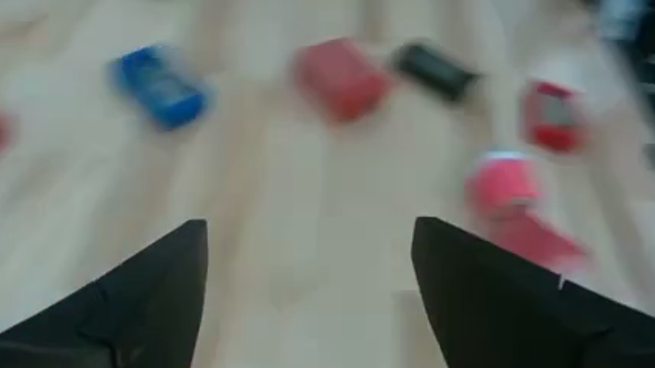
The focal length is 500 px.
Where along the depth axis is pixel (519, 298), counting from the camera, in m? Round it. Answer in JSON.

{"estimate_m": 0.07}

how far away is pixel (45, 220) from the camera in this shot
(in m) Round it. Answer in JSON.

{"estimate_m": 0.26}

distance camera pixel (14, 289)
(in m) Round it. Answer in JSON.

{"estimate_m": 0.23}

